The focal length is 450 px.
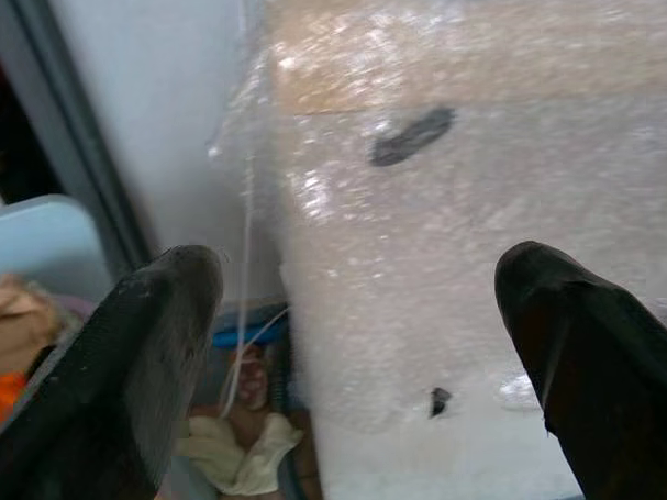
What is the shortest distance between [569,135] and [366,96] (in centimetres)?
12.8

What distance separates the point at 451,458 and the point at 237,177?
1.493ft

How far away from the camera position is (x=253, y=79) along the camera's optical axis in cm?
26.5

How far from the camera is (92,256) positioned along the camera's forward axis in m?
0.486

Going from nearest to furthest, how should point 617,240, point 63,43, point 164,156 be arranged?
point 617,240
point 63,43
point 164,156

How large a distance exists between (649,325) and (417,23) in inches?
8.83

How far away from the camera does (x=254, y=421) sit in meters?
0.934

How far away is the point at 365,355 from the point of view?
1.197ft

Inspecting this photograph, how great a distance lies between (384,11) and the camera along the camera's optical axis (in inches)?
9.56

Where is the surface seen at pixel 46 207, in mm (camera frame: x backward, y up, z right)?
(-450, 44, -291)

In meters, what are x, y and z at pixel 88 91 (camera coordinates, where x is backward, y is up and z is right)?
(-0.765, 0.274, -0.423)

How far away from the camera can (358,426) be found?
0.413 metres

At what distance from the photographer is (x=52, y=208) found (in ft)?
1.486

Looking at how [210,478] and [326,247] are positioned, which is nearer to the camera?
[326,247]

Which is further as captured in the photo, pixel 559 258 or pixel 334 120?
pixel 334 120

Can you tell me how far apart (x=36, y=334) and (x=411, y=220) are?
11.31 inches

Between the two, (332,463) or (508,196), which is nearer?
(508,196)

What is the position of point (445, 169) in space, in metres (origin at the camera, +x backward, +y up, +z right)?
(-0.280, 0.050, 0.071)

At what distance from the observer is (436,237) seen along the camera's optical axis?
0.305 meters

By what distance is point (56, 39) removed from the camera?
67.1 centimetres

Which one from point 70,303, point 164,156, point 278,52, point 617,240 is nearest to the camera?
point 278,52

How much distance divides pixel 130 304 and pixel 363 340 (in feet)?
0.983

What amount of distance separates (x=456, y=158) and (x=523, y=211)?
0.061 m
